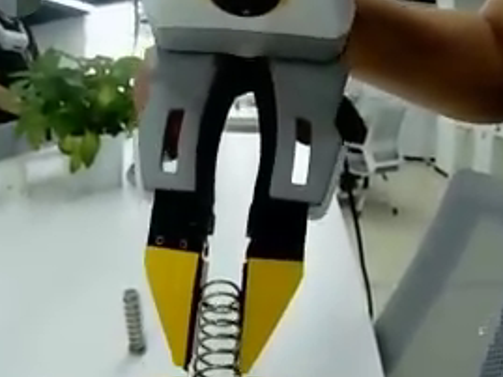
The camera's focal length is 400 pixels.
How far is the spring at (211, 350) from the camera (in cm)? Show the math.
Real size ≈ 1.8 cm
Edge pixels: (193, 350), (240, 350)
Apparent size = 240 - 193 = 47 px
Depth = focal length * real size / apparent size = 400 * 1.8 / 47 = 15.3 cm
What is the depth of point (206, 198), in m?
0.149
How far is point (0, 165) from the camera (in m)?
1.216
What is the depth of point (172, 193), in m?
0.146
